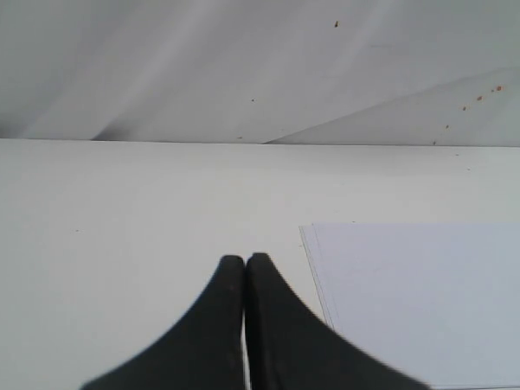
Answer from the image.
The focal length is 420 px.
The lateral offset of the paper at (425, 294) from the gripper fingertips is 173 millimeters right.
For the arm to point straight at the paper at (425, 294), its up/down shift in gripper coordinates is 166 millimeters down.
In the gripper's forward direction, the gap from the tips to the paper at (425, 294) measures 247 millimeters.
